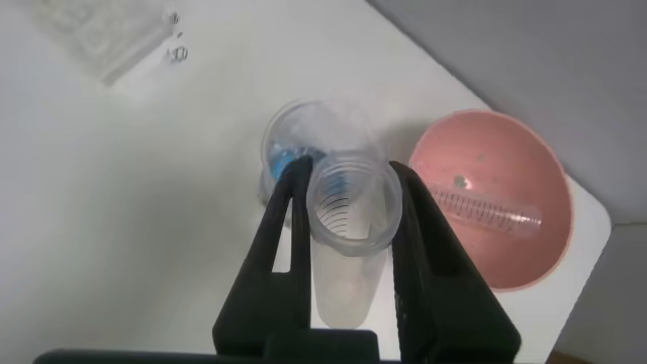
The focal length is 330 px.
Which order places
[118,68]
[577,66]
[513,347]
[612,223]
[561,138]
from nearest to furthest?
[513,347], [577,66], [118,68], [561,138], [612,223]

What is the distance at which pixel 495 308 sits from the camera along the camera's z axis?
6.9 cm

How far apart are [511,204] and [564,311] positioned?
0.136 meters

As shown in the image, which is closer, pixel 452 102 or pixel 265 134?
pixel 265 134

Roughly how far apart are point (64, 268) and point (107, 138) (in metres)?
0.115

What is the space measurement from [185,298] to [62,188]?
0.142 metres

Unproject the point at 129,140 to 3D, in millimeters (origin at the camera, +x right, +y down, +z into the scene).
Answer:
(-174, -41, 296)

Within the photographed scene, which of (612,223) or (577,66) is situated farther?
(612,223)

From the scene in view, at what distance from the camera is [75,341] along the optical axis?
0.255 m

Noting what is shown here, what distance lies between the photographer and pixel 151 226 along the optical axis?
283 millimetres

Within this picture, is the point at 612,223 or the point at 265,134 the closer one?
the point at 265,134

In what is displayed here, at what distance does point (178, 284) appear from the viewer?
10.91 inches

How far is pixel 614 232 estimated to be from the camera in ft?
1.257

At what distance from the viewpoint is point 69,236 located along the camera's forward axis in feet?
0.888

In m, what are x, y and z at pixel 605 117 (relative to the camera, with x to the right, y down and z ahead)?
(0.261, -0.062, 0.298)

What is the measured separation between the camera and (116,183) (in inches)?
11.26

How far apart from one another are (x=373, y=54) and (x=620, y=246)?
1.237 feet

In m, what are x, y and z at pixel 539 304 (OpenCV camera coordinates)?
(0.223, 0.122, 0.333)

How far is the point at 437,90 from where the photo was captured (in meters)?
0.365

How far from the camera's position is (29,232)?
0.266 metres

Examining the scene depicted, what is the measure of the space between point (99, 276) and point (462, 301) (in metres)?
0.295

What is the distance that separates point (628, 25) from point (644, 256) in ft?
0.957

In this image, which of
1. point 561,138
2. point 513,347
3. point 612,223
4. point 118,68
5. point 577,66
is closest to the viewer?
point 513,347
